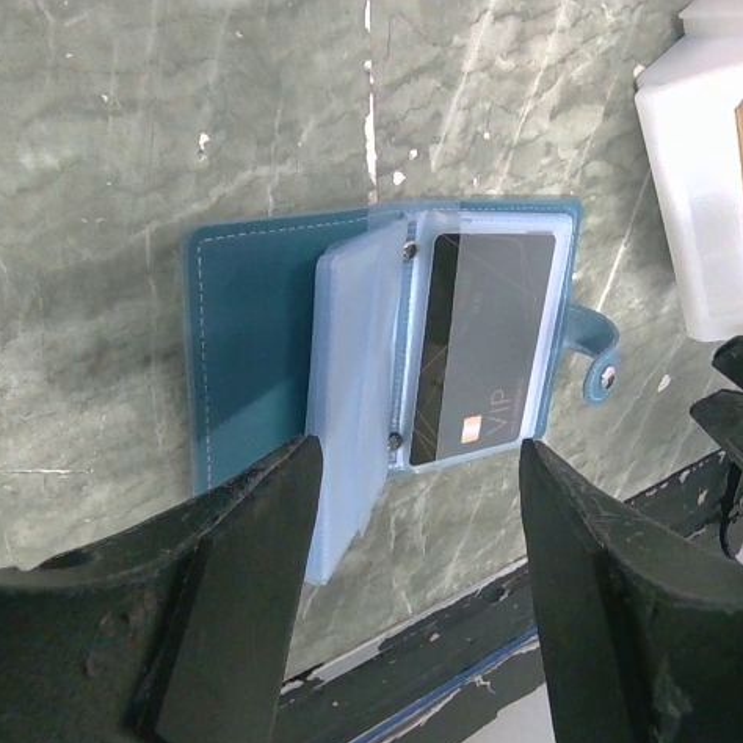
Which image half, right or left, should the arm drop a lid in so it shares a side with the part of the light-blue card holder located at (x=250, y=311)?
left

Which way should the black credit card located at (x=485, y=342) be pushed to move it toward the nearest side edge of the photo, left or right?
right

